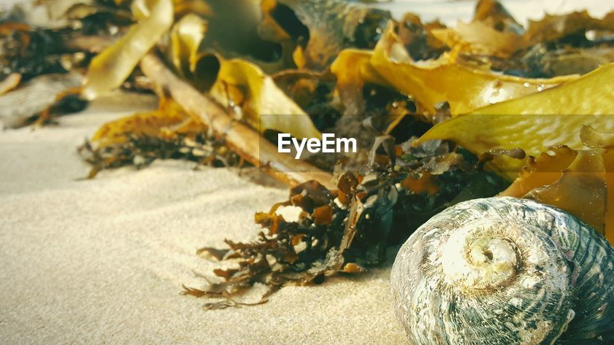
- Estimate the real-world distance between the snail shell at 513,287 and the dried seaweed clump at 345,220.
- Approximately 3.4 in
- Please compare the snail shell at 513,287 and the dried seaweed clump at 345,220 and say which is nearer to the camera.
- The snail shell
